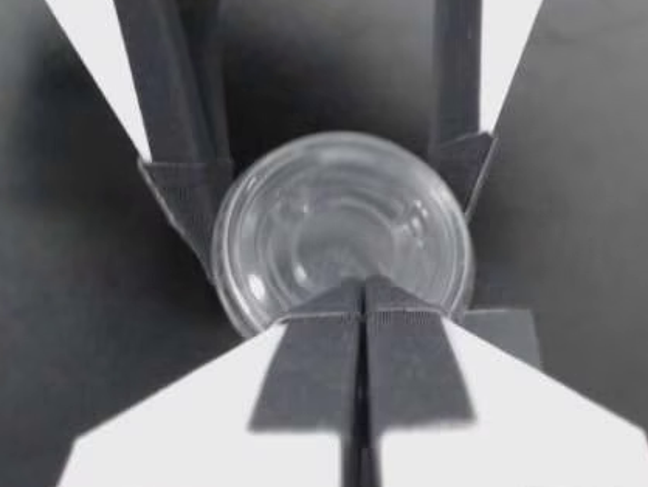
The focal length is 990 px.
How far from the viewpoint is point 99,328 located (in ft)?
0.64

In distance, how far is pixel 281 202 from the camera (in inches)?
5.92

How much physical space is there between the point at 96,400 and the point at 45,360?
13 mm

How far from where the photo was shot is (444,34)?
158 mm

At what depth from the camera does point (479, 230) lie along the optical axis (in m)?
0.22

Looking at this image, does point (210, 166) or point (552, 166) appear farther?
point (552, 166)

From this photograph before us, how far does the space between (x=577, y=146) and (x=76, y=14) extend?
0.12m

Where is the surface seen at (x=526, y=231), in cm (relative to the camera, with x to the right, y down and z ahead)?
(4.5, -0.3, 21.6)

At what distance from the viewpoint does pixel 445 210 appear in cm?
14.8

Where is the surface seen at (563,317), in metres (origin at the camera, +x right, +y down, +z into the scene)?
(0.050, 0.015, 0.206)

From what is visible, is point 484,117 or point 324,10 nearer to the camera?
point 484,117

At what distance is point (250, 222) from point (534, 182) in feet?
0.31

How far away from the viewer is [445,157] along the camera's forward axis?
0.17 m

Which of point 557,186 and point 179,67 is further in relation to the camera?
point 557,186

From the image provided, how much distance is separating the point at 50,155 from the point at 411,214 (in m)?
0.10

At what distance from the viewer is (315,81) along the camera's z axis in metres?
0.23

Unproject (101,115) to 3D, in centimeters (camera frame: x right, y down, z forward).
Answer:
(-4.9, -2.8, 22.2)

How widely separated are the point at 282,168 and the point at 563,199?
0.09 metres

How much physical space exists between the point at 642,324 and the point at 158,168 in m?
0.11

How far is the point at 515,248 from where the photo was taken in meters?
0.21

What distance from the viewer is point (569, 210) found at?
0.723ft
